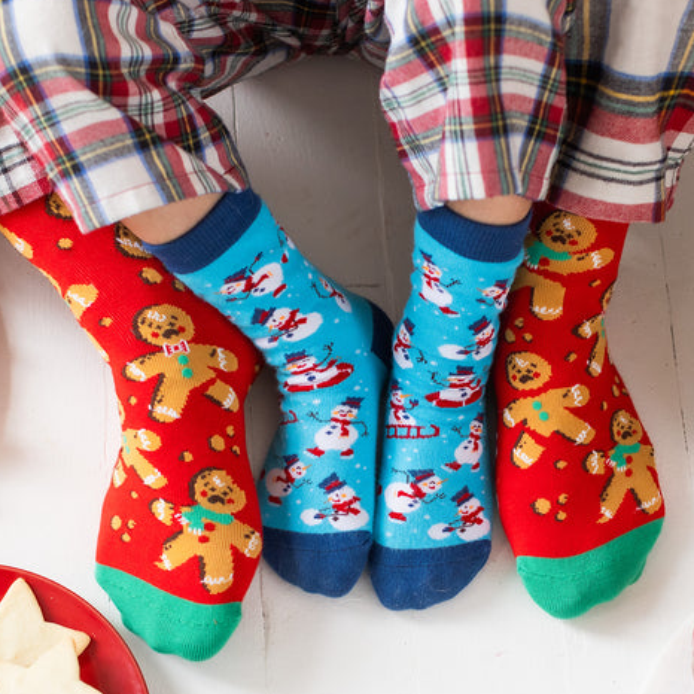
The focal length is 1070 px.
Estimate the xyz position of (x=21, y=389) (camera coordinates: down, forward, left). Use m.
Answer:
(0.04, 1.04, 0.31)

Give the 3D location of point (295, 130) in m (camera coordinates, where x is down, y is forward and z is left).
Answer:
(-0.23, 1.11, 0.05)

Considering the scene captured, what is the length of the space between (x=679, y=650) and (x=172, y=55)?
651 mm

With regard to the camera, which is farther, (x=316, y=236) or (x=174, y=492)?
(x=316, y=236)

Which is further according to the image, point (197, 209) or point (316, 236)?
point (316, 236)

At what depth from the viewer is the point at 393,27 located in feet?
2.45

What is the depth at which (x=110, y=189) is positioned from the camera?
75 centimetres

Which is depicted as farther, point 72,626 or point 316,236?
point 316,236

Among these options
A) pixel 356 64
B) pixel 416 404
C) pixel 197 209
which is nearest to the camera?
pixel 197 209

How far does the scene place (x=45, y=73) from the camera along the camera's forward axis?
0.73 m

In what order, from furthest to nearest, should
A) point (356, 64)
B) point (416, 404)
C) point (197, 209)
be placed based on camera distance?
point (356, 64) → point (416, 404) → point (197, 209)

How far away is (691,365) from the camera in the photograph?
1.06 m

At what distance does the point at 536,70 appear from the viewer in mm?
731

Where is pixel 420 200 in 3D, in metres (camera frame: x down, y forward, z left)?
(-0.11, 0.81, -0.06)

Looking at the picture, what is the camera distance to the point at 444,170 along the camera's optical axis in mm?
757

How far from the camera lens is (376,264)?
42.5 inches

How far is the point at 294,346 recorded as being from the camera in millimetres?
927

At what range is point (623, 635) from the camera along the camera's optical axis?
0.97m

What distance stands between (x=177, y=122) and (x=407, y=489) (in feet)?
1.27

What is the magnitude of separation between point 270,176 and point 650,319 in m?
0.41

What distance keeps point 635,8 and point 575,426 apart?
1.23ft

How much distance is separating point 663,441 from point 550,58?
449 millimetres

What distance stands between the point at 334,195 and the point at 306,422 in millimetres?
259
